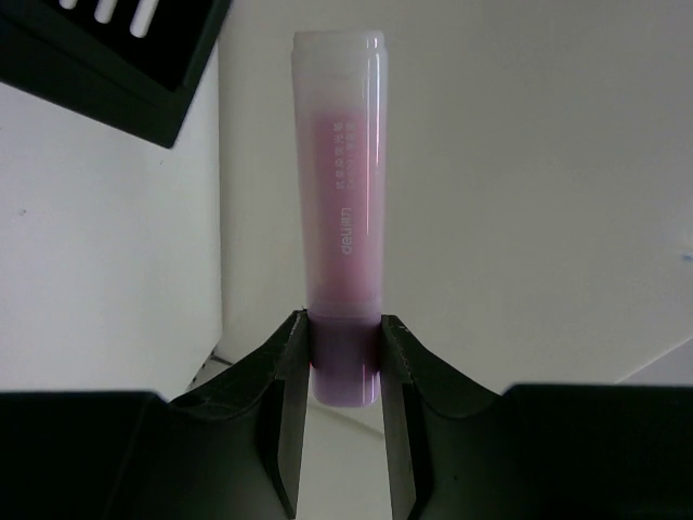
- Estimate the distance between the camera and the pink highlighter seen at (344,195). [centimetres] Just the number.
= 11.4
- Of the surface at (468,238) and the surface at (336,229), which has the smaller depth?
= surface at (336,229)
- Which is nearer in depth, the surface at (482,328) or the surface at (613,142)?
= surface at (613,142)
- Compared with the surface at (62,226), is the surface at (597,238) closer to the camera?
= No
